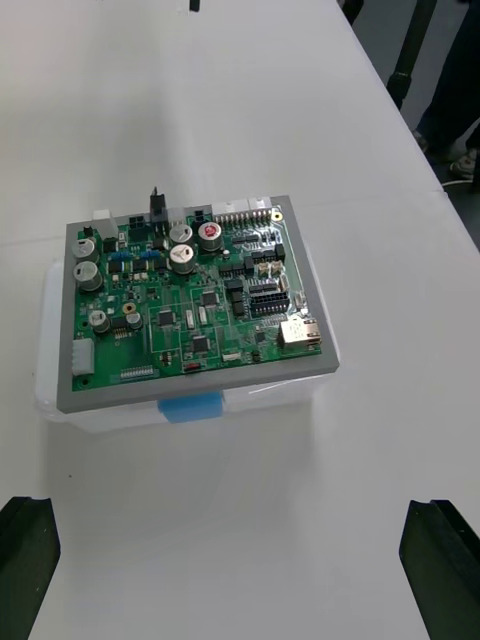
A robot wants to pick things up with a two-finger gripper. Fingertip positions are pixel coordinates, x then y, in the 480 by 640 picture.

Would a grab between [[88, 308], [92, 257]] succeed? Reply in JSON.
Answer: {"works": false, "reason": "blocked"}

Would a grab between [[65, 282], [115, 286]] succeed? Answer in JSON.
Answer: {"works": true}

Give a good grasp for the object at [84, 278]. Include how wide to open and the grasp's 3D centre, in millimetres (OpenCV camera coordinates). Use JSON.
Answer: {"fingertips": [[62, 290], [120, 272]], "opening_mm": 44, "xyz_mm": [-107, -30, 295]}

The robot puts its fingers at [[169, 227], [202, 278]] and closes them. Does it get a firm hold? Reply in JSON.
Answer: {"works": true}

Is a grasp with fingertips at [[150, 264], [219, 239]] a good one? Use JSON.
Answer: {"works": false, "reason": "blocked"}

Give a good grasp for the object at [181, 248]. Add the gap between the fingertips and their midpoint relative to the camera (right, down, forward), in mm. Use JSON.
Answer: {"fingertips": [[161, 234], [208, 271]], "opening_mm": 52, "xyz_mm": [-39, -54, 306]}

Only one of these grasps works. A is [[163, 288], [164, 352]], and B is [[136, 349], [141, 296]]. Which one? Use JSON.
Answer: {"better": "B", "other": "misses"}

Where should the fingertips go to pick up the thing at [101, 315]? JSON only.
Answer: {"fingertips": [[71, 313], [165, 337]]}

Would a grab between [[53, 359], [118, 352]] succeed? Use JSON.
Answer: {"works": true}

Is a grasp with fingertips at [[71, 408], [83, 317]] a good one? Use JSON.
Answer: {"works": false, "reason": "blocked"}

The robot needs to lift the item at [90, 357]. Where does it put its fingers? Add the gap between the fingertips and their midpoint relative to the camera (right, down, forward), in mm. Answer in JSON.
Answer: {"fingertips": [[45, 358], [126, 354]], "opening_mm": 56, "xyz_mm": [-102, 24, 271]}

